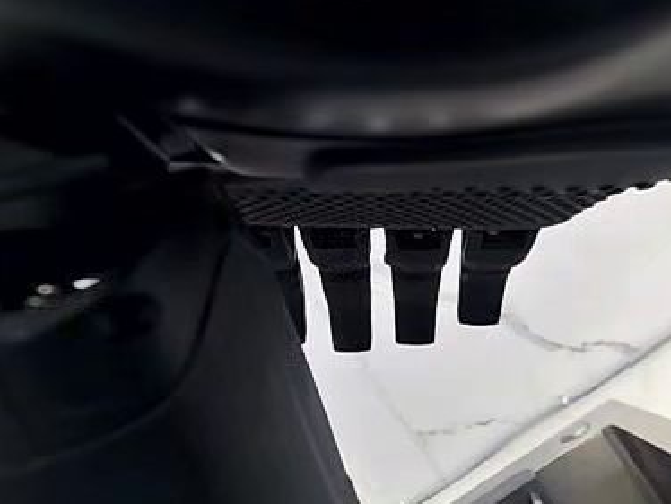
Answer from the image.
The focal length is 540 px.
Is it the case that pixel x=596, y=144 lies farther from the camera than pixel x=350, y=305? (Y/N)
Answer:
N
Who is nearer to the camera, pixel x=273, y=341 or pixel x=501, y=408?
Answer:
pixel x=273, y=341
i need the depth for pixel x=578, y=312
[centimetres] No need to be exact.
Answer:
around 55 cm
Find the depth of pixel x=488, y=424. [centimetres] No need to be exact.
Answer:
around 57 cm
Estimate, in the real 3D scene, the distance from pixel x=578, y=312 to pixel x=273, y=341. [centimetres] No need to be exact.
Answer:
around 55 cm
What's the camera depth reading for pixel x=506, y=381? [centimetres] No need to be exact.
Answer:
around 57 cm
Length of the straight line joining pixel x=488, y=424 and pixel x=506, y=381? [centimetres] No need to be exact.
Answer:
around 5 cm
